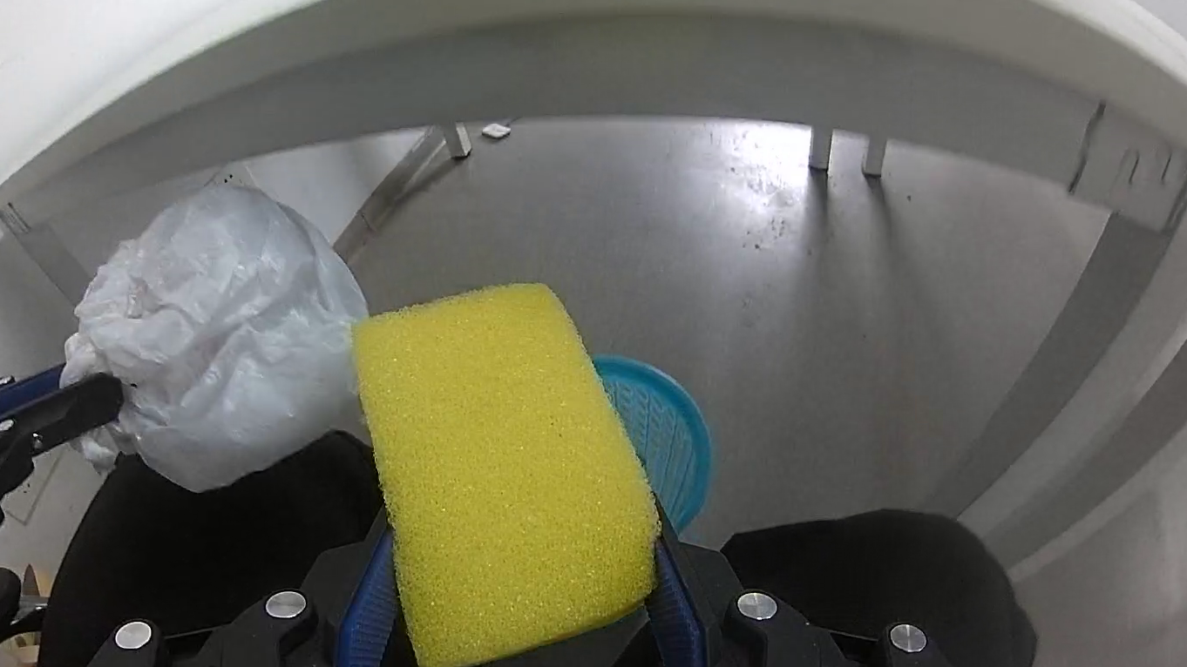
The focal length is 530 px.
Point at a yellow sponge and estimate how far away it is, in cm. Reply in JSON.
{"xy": [512, 478], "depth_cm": 10.5}
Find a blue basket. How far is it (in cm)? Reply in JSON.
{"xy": [667, 431], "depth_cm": 57.8}
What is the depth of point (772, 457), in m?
0.71
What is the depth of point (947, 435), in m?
0.65
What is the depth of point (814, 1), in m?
0.10
